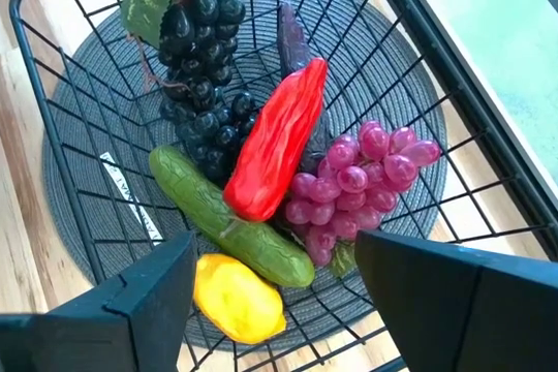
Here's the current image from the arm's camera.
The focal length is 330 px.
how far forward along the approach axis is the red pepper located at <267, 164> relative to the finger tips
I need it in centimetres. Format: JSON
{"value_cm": 12.4}
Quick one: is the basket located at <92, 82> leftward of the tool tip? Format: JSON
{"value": true}
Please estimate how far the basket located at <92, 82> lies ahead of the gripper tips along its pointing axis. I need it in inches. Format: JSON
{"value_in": 9.1}
